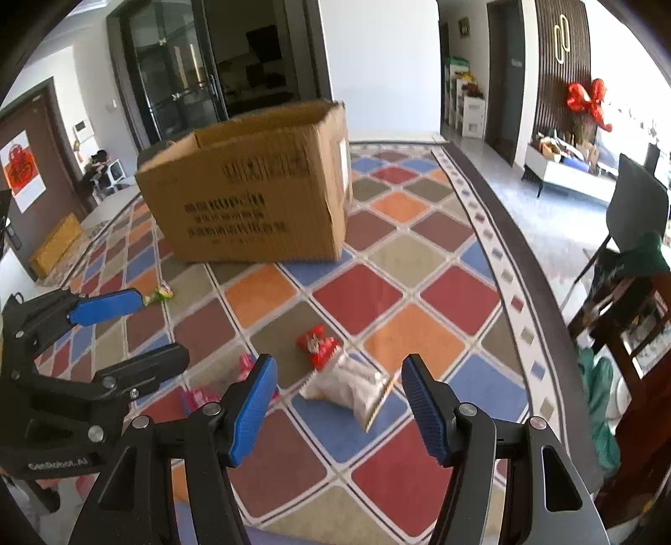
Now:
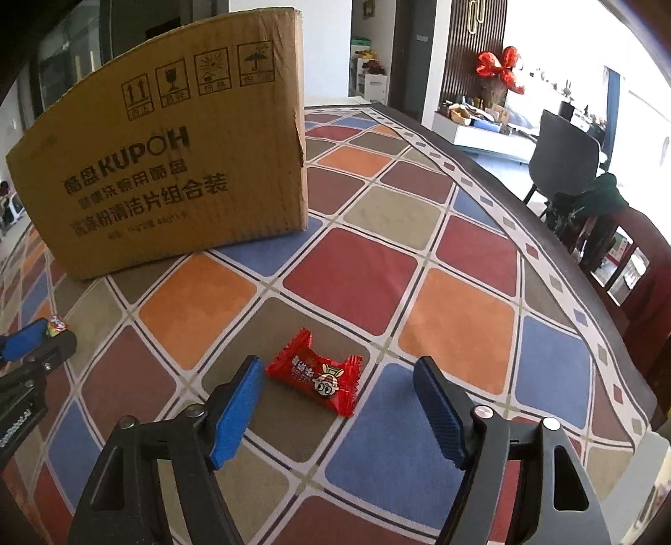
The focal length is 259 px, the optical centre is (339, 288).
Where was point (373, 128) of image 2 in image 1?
[431, 173]
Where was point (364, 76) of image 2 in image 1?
[463, 98]
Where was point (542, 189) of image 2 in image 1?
[615, 240]
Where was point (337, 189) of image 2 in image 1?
[373, 231]
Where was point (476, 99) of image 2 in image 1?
[567, 133]
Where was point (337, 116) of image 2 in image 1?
[406, 156]
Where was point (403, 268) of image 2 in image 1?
[390, 298]
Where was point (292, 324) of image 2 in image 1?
[310, 319]
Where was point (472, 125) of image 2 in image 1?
[562, 162]
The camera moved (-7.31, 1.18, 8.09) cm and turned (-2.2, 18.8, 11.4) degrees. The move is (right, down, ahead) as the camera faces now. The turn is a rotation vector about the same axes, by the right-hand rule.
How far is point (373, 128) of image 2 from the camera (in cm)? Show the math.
Match in image 1: (431, 173)
Lens distortion: too large to triangulate
Depth ≈ 34.8 cm
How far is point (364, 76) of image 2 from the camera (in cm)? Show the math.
Match in image 1: (463, 98)
Lens distortion: too large to triangulate
Depth ≈ 254.7 cm
